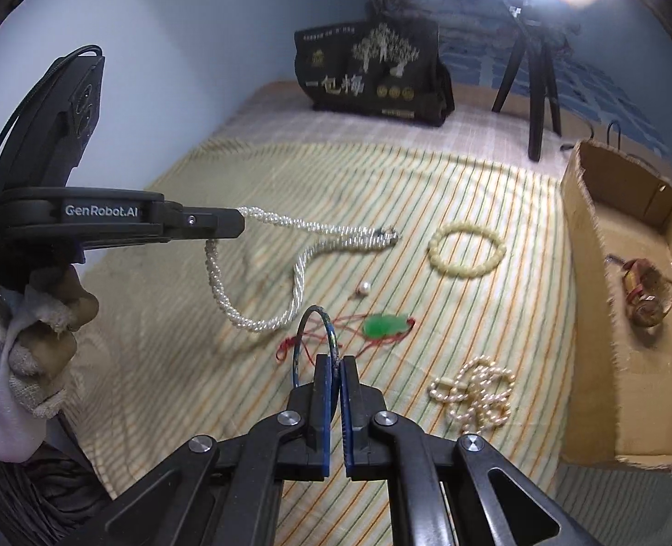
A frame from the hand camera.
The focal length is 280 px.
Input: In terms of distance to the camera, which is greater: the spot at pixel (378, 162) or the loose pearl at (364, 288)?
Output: the spot at pixel (378, 162)
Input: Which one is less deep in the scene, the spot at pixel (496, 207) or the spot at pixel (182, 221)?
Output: the spot at pixel (182, 221)
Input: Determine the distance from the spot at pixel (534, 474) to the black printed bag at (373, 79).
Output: 44.2 cm
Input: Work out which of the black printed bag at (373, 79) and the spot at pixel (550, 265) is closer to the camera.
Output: the spot at pixel (550, 265)
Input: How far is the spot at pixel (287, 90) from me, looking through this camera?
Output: 50.5 cm
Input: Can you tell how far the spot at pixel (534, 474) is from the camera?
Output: 10.5 cm
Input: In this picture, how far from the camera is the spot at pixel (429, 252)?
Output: 20.8 cm
